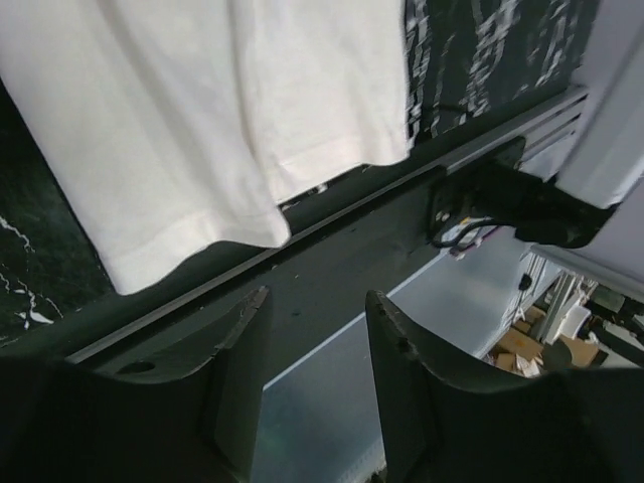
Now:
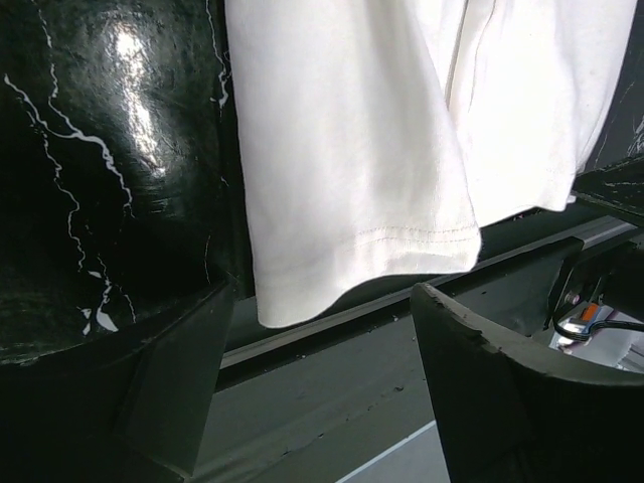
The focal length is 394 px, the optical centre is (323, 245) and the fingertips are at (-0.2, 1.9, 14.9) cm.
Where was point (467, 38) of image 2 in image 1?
[242, 54]
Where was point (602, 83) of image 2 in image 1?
[388, 59]
